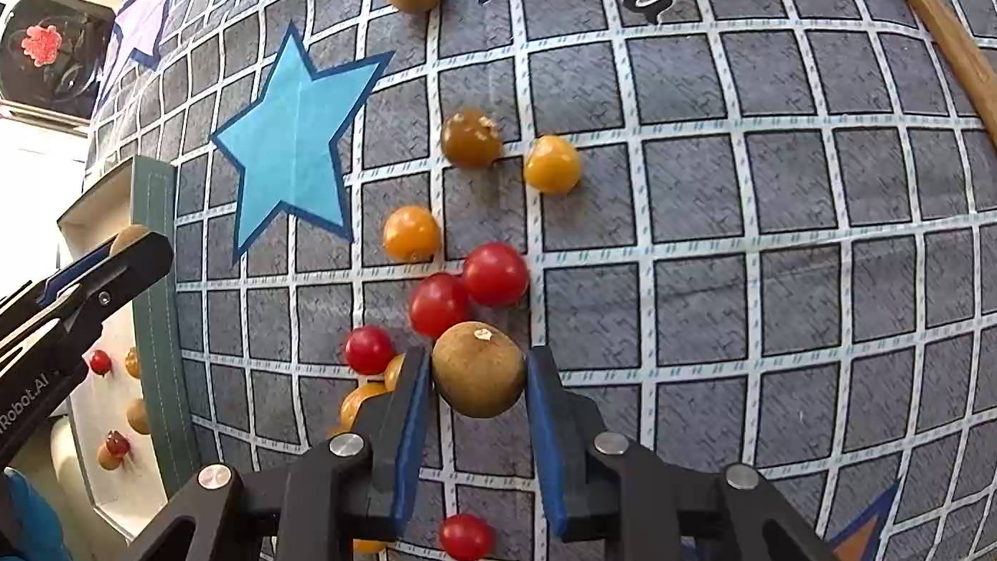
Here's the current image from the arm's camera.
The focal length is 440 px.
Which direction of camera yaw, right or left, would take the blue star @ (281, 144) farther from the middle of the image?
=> right
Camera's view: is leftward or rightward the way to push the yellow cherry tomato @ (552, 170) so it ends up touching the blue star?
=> leftward
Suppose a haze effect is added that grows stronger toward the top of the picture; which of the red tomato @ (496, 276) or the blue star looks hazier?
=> the blue star
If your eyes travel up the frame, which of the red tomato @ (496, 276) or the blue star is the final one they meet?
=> the blue star
